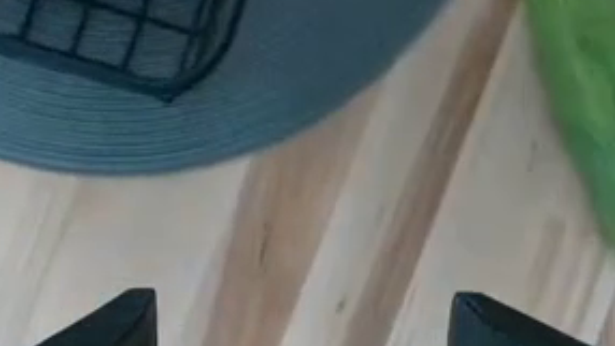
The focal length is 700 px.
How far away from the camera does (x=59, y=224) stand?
1.011 ft

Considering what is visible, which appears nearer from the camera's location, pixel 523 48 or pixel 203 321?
pixel 203 321

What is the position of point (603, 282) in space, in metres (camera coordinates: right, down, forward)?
(0.132, 0.050, 0.321)

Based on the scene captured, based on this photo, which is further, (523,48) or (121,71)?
(523,48)

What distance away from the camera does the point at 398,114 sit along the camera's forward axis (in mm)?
325

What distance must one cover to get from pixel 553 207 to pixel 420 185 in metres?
0.06

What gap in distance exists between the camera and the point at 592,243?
32.3 cm

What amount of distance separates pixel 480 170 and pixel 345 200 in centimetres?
6.3

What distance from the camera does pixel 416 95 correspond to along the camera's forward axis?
1.072 ft

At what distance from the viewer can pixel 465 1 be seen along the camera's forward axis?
1.097 feet

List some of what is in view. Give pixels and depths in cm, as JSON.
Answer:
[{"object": "mat", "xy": [207, 91], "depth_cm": 32.0}]

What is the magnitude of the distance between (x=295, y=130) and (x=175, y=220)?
0.07 metres

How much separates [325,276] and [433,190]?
6.3 centimetres

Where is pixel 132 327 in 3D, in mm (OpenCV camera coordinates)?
(-22, 20, 86)

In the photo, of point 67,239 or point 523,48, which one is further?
point 523,48

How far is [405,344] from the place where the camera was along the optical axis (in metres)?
0.31

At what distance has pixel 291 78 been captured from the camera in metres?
0.32

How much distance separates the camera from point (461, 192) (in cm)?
32.2
